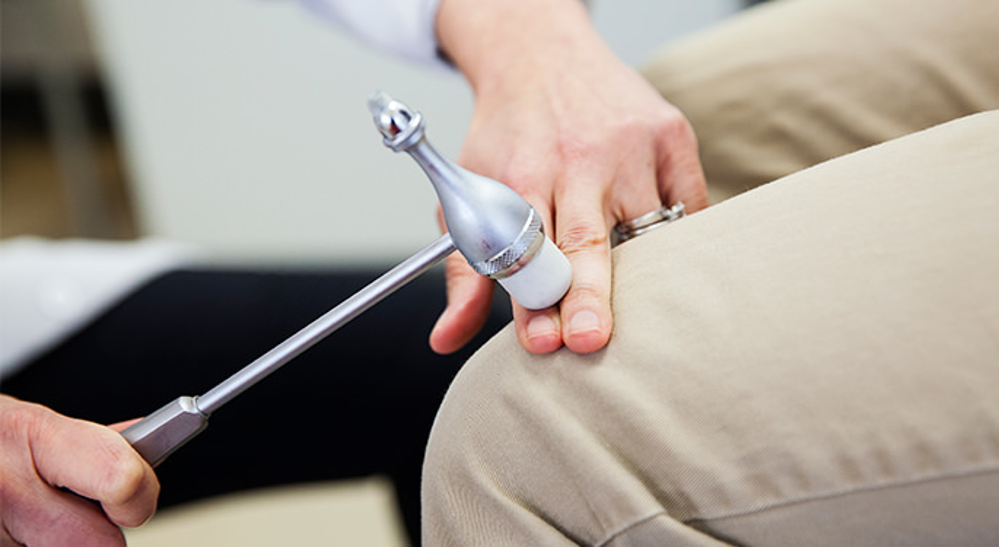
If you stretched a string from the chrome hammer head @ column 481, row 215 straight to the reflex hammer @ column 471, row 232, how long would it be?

Around 0.006m

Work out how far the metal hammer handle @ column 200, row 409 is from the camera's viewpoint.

Around 0.466m

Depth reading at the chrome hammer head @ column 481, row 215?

Around 0.412m

